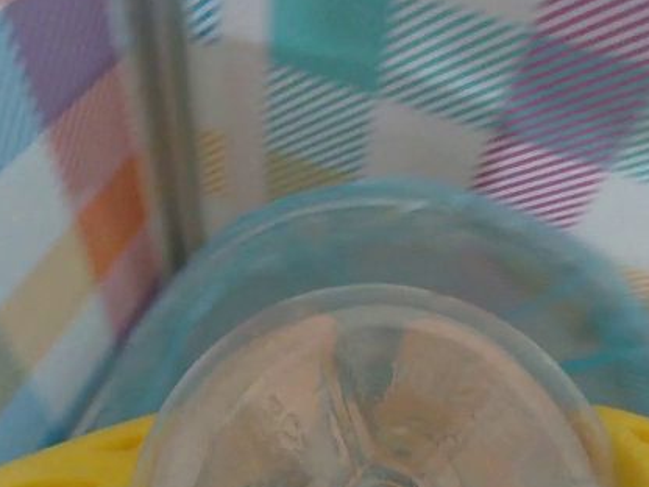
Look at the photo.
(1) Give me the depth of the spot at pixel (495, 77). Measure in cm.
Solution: 39.8
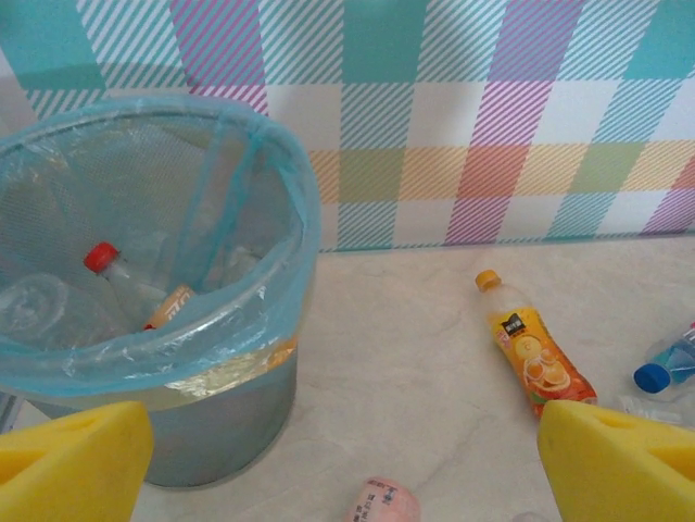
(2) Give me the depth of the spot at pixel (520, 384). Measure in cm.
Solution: 51.0
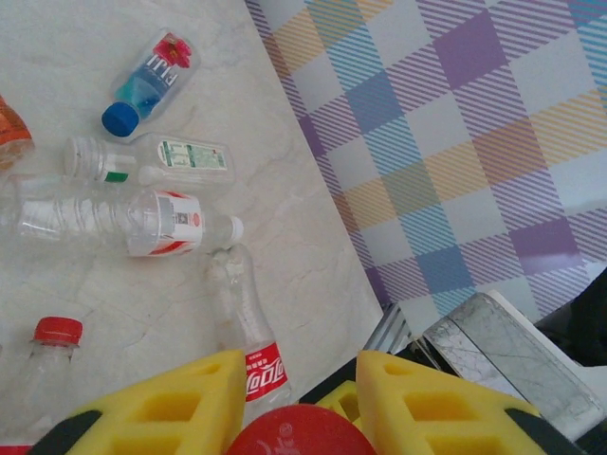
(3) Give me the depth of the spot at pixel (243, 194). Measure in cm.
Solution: 52.3
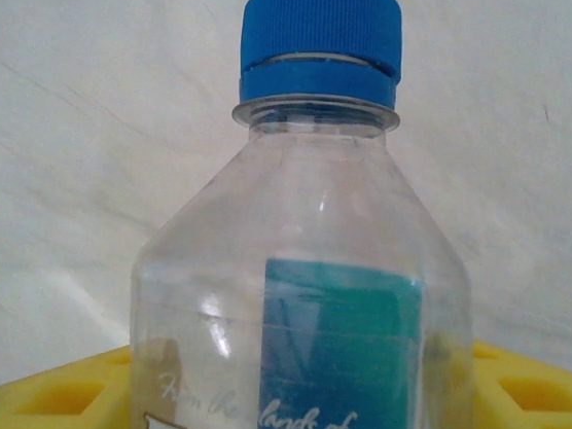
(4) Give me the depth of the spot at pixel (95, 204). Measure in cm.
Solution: 20.0
